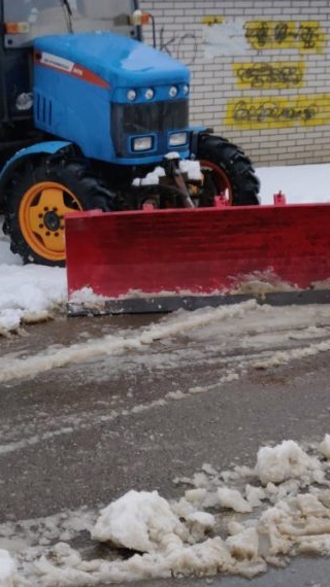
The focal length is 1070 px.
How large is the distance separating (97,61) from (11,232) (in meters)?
1.44

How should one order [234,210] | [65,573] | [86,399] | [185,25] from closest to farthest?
[65,573] → [86,399] → [234,210] → [185,25]

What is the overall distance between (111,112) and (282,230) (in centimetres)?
153

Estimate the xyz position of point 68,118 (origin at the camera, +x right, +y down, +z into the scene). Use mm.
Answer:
(-742, -1341, 8229)

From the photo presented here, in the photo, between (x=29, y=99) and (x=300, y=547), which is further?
(x=29, y=99)

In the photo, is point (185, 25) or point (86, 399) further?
point (185, 25)

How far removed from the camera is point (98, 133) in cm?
799

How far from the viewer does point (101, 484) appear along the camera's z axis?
15.3 feet

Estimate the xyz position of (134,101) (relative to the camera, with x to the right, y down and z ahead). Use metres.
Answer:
(-0.22, -1.39, 7.81)

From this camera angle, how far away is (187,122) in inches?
323

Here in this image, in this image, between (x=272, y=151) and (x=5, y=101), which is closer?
(x=5, y=101)

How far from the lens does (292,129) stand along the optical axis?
14.5 m

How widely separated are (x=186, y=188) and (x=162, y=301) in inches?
41.9

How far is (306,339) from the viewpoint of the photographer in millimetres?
6858

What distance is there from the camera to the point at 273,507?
4321 millimetres

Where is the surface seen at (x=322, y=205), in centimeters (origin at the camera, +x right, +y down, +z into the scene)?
(107, -60, 745)

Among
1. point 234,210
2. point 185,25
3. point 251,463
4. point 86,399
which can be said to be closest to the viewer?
point 251,463

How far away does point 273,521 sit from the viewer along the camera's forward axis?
13.8 feet

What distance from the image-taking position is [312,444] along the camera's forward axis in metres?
5.05

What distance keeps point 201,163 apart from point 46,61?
1474 mm

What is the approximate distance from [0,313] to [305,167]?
793 cm

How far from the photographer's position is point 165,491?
179 inches

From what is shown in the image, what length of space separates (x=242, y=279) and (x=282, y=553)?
145 inches
